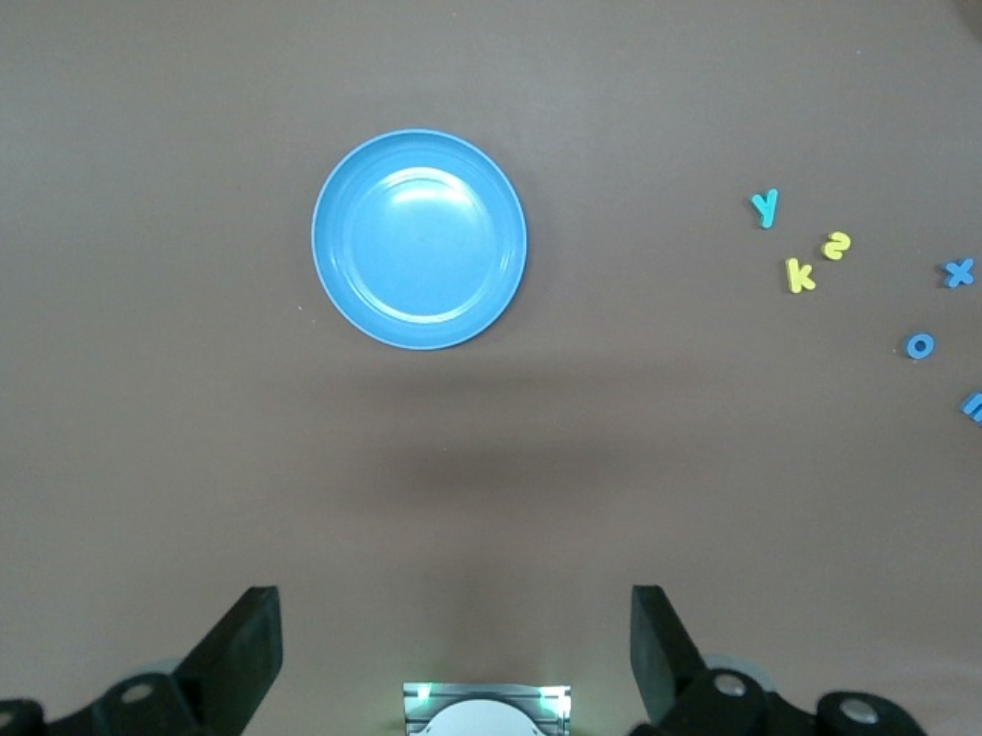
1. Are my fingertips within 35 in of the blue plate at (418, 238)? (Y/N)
Y
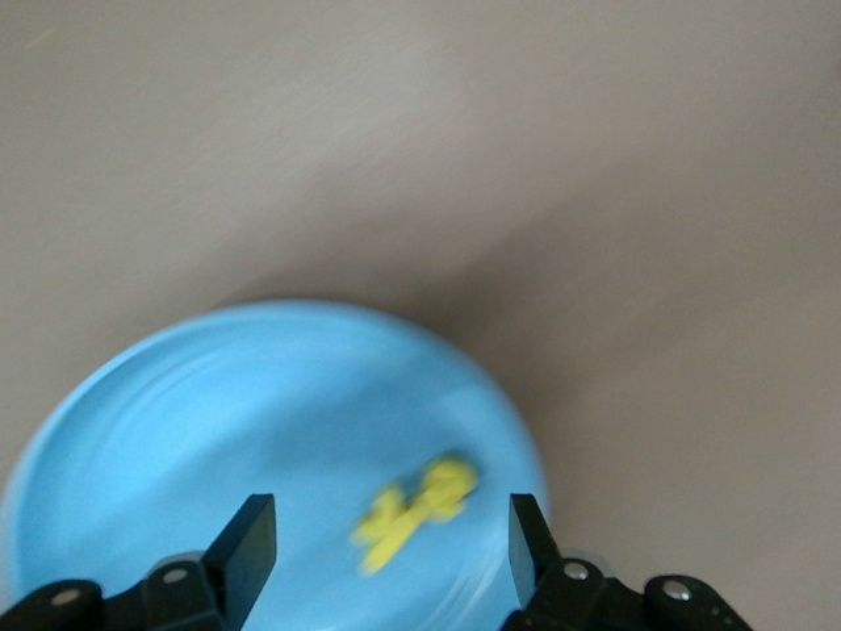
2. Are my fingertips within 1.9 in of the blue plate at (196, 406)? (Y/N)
N
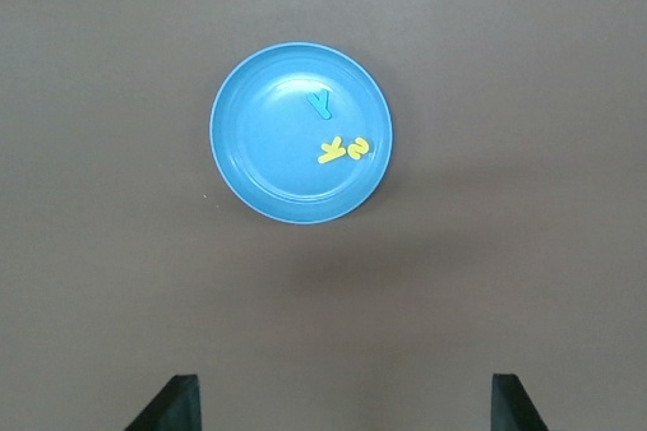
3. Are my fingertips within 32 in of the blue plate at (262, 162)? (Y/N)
Y
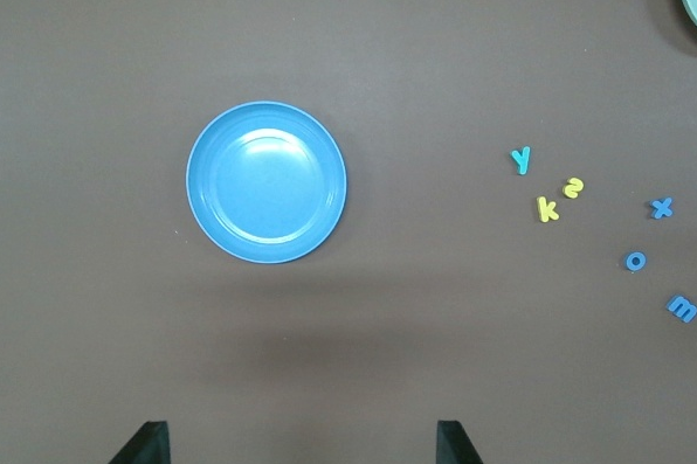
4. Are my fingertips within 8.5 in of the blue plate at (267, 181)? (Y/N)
N
